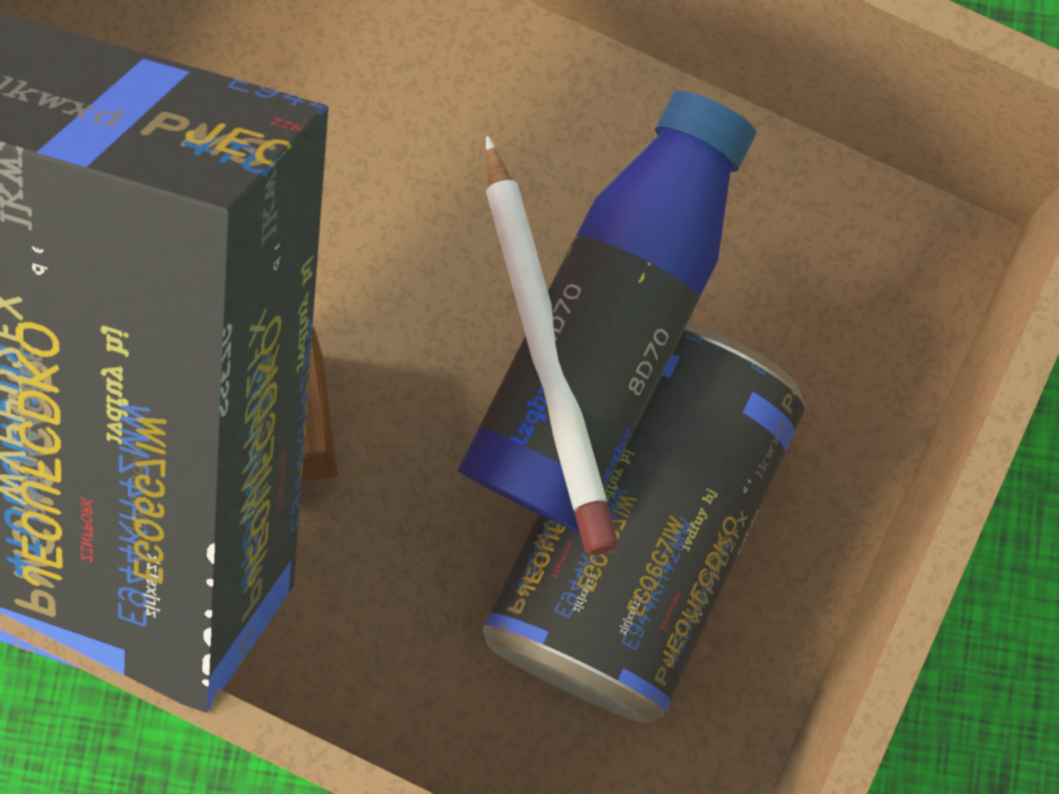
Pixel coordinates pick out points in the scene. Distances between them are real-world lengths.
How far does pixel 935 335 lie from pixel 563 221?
139 mm

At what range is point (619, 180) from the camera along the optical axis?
2.193 feet

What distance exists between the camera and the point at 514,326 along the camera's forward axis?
0.755 m

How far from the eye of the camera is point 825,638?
734 mm

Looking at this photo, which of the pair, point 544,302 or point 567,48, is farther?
point 567,48

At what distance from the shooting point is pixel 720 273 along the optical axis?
0.761 m

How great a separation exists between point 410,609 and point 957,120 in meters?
0.249

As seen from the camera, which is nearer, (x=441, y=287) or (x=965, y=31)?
(x=965, y=31)

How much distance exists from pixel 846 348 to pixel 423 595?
0.175 m

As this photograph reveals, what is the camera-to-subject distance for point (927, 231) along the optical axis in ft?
2.515

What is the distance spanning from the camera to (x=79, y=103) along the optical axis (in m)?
0.538

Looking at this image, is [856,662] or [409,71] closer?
[856,662]

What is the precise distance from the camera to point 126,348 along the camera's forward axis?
21.28 inches

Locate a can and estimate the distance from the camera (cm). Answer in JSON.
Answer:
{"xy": [665, 533], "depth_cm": 67.5}

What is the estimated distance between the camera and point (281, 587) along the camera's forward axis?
2.103 feet

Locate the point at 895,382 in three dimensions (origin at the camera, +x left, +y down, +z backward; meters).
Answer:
(-0.130, -0.005, -0.754)

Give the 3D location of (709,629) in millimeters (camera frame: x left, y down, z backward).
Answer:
(-63, 81, -734)

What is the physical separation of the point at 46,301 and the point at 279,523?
112 mm
